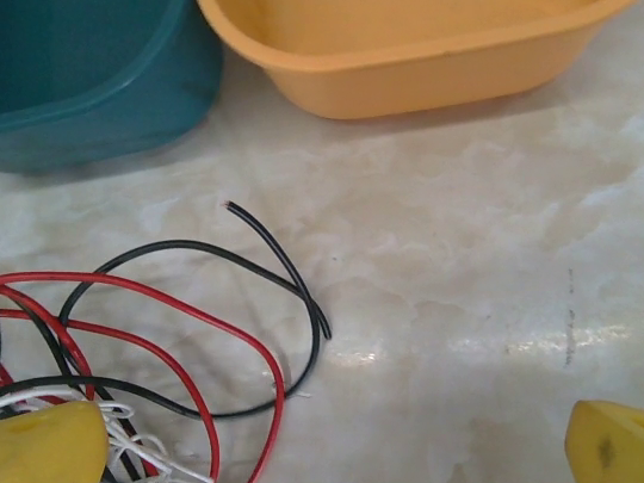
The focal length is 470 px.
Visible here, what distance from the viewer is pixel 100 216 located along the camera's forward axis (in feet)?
0.753

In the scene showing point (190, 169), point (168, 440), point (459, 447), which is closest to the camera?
point (459, 447)

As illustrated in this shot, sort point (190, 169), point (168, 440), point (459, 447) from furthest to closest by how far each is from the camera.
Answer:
point (190, 169) > point (168, 440) > point (459, 447)

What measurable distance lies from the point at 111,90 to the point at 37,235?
0.110 meters

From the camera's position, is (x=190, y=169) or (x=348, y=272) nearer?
(x=348, y=272)

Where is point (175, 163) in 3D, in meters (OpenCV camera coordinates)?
(-0.070, -0.037, 0.228)

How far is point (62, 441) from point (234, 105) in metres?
0.178

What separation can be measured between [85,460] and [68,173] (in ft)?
0.614

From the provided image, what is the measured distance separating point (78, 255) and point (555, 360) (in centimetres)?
21.8

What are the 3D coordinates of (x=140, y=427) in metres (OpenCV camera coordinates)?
(-0.080, 0.081, 0.205)

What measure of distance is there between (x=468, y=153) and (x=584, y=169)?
0.158 ft

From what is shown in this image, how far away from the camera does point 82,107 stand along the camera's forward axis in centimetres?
16.4

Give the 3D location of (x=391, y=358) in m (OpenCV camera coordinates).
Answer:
(0.029, 0.048, 0.192)

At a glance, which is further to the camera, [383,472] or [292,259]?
[292,259]

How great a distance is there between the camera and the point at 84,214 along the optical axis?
232 millimetres

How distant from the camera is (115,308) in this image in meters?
0.219

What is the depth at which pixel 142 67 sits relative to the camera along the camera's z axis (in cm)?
16.2

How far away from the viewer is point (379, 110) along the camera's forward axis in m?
0.196

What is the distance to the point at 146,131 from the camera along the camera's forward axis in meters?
0.202

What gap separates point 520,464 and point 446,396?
0.036 m

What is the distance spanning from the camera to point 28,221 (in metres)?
0.237

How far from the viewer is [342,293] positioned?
20.0cm

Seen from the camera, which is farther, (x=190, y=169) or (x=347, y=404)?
(x=190, y=169)
